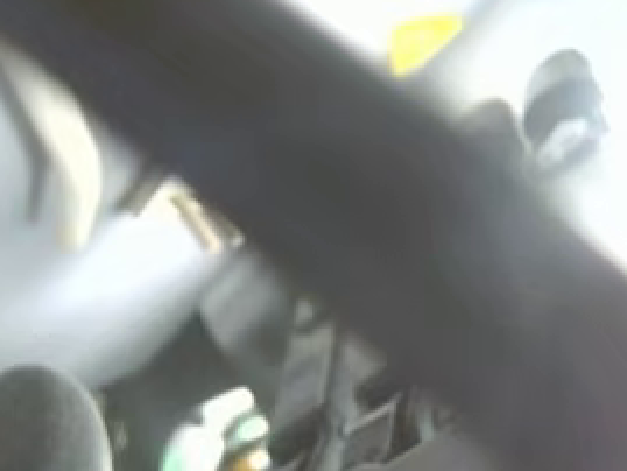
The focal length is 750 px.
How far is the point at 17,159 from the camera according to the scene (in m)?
0.335

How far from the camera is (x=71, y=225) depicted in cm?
38.1

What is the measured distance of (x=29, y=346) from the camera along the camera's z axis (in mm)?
587

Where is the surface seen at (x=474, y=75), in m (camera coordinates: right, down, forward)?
(0.101, -0.100, 0.488)

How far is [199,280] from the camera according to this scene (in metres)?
0.697

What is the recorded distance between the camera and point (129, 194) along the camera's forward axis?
1.432 ft

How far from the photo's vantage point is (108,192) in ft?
1.378

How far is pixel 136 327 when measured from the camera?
71.6 cm

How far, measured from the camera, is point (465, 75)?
1.613 feet

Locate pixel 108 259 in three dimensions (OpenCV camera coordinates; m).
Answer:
(-0.140, 0.017, 0.516)

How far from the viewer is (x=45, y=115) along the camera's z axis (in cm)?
28.8
